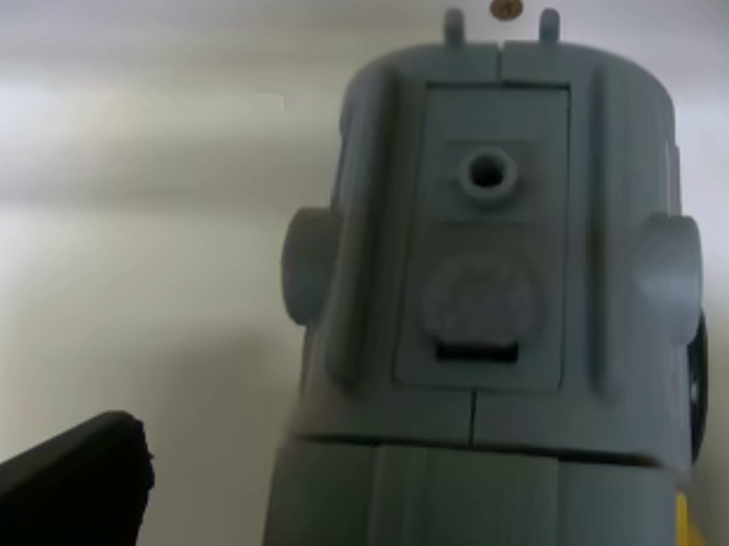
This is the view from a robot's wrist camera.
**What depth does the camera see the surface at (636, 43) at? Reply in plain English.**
Estimated at 16.1 centimeters.

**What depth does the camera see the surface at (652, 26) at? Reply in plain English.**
Estimated at 16.2 centimeters.

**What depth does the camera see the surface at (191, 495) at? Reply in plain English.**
Estimated at 14.4 centimeters.

